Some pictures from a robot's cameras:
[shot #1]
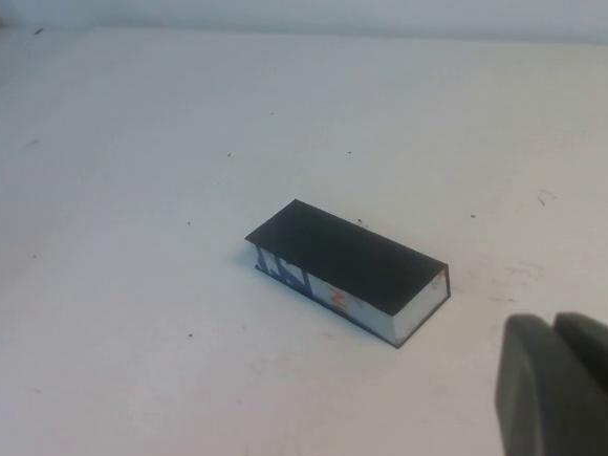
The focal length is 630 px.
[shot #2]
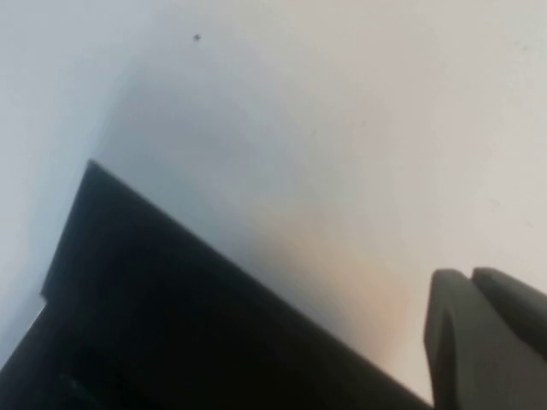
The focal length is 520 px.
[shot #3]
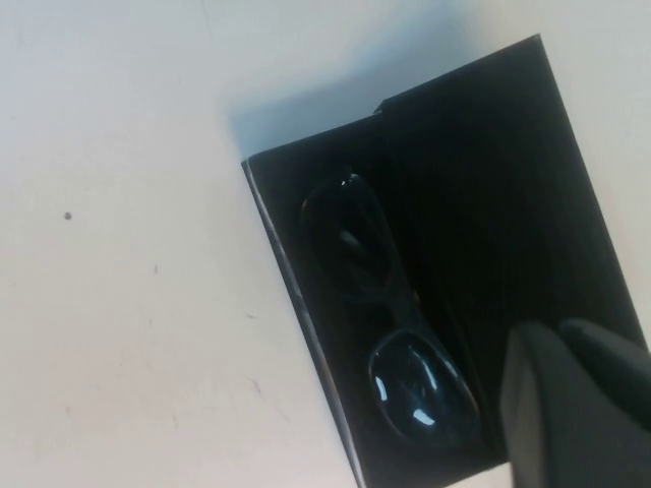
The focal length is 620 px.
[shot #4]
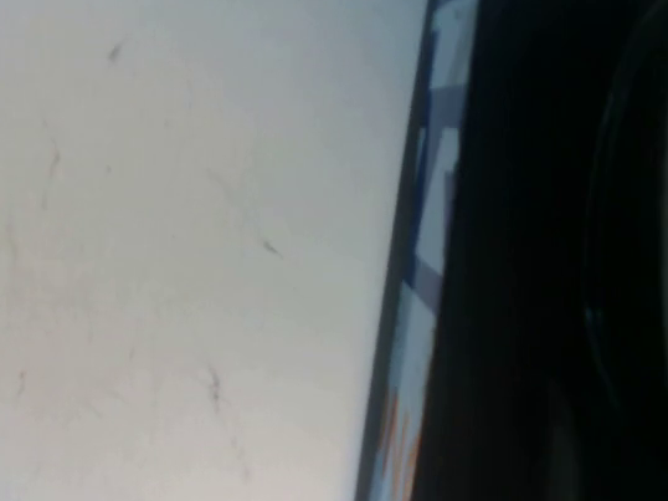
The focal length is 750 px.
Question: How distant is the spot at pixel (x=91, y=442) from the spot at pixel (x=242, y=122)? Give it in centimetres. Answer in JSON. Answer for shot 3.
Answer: {"estimate_cm": 17.3}

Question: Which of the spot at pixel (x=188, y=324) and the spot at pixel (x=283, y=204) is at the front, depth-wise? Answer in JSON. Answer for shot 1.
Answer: {"estimate": "spot at pixel (x=188, y=324)"}

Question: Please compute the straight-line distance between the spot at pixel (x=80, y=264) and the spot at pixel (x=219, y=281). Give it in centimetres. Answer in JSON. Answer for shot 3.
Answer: {"estimate_cm": 6.6}

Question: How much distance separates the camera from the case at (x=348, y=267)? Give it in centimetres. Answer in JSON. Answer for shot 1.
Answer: {"estimate_cm": 51.0}

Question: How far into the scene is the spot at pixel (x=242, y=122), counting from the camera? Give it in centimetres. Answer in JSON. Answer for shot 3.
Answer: {"estimate_cm": 31.7}

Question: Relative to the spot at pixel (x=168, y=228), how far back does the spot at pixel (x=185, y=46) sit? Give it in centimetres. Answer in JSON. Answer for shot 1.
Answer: {"estimate_cm": 37.2}

